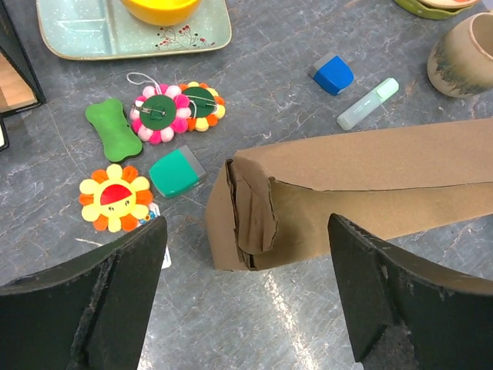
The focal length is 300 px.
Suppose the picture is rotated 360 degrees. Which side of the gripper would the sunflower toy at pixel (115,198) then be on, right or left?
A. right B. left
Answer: B.
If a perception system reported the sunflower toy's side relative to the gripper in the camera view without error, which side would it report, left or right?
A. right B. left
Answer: B.
